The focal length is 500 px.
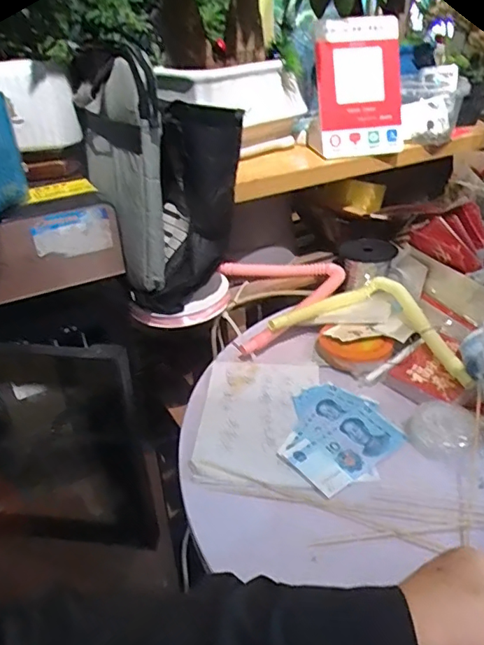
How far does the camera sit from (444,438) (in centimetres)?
52.8

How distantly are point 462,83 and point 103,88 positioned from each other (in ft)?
1.709

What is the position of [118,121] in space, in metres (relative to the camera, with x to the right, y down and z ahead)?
(-0.161, -0.262, 0.653)

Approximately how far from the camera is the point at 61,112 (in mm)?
680

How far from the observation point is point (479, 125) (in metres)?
0.862

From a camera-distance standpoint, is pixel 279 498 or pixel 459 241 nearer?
pixel 279 498

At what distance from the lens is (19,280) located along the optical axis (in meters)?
0.591

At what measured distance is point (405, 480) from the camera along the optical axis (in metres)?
0.513

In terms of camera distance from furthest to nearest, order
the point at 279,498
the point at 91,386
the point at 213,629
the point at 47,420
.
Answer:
the point at 47,420 → the point at 91,386 → the point at 279,498 → the point at 213,629

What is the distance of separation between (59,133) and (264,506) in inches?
21.48

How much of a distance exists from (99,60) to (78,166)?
14.2 cm

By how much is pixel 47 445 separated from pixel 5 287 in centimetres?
30.4

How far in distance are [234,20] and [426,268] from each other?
432 mm

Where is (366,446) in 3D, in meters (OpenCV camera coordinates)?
(0.138, 0.137, 0.553)

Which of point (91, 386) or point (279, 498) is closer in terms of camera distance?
point (279, 498)

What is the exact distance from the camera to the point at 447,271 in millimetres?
711

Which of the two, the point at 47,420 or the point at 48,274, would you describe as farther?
the point at 47,420

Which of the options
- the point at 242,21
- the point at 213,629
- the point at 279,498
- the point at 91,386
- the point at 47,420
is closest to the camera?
the point at 213,629

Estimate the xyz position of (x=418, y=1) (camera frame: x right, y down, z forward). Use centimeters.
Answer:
(29.0, -52.7, 82.2)

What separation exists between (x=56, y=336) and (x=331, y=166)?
0.443 metres

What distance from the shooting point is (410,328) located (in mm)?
687

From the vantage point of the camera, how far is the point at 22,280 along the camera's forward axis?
590 millimetres

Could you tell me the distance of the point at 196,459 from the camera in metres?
0.541
